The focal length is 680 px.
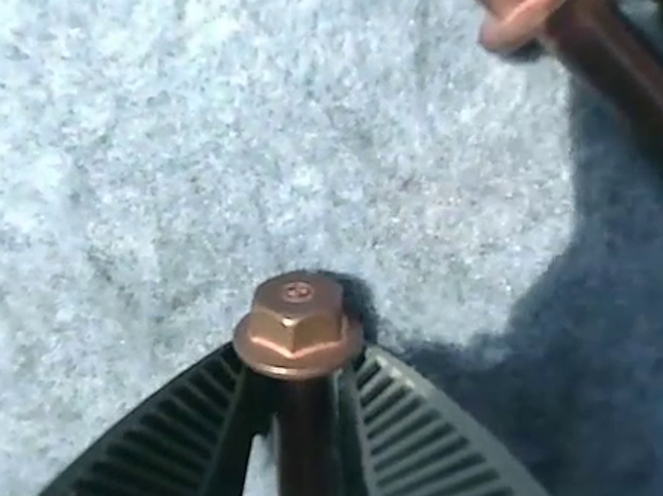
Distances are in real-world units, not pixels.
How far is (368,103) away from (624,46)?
0.04 meters

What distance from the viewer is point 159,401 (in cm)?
10.2

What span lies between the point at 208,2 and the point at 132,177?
0.03 meters

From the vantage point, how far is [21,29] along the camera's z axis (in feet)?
0.33

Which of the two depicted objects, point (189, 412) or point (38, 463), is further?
point (38, 463)

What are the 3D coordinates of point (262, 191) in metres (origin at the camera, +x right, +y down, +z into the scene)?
(-0.011, -0.009, 0.108)

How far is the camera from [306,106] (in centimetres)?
10.3

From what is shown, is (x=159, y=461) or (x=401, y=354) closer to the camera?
(x=159, y=461)

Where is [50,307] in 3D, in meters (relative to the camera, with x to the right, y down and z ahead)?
(-0.049, 0.010, 0.118)

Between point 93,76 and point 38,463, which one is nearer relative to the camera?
point 93,76

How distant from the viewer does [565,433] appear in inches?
4.89

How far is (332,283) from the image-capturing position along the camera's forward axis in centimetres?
11.1

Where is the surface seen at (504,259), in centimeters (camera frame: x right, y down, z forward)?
(2.8, 0.2, 11.2)

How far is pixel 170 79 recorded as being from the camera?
102mm

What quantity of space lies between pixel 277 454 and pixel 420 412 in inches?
1.31

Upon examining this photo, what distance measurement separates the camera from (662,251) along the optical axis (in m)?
0.11

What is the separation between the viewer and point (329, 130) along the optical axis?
104 mm

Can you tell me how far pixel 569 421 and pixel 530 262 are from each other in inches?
1.27

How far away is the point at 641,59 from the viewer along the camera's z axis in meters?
0.09

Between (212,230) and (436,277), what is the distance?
3.8 centimetres
